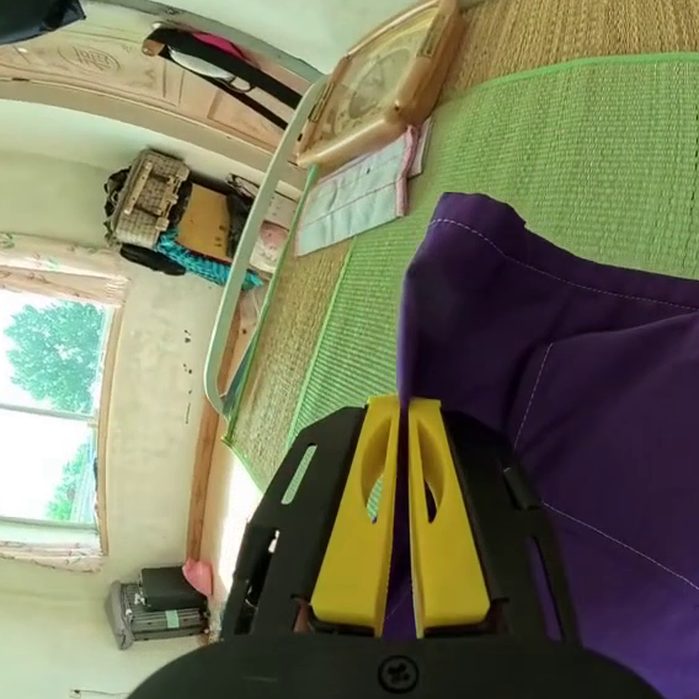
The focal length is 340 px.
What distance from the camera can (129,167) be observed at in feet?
5.744

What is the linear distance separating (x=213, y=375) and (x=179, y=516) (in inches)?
107.33

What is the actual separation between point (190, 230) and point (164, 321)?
0.862 metres

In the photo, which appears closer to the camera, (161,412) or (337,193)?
(337,193)

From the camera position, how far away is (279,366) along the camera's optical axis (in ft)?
2.081

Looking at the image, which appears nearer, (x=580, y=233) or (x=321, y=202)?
(x=580, y=233)

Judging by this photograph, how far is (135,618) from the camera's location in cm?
216.8

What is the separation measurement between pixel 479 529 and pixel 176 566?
3.809m

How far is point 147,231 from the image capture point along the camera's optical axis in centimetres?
171.7

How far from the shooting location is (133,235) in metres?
1.702

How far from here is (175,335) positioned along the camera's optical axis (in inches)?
99.33

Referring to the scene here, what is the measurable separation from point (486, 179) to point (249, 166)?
1710mm

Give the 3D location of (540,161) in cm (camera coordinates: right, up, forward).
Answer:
(17.7, 19.2, 28.2)

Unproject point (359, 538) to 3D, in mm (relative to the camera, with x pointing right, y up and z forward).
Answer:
(1, -41, 67)

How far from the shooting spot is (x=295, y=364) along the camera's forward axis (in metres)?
0.583

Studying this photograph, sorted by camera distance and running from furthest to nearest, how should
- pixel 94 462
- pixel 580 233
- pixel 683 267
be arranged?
pixel 94 462, pixel 580 233, pixel 683 267

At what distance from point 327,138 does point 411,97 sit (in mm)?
190

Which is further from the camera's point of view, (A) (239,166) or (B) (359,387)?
(A) (239,166)

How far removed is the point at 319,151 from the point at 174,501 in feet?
10.109

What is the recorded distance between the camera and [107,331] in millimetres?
2333

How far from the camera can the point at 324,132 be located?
1.999 feet

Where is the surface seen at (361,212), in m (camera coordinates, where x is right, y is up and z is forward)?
(0.013, 0.211, 0.516)

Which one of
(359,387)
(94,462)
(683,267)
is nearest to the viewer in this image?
(683,267)
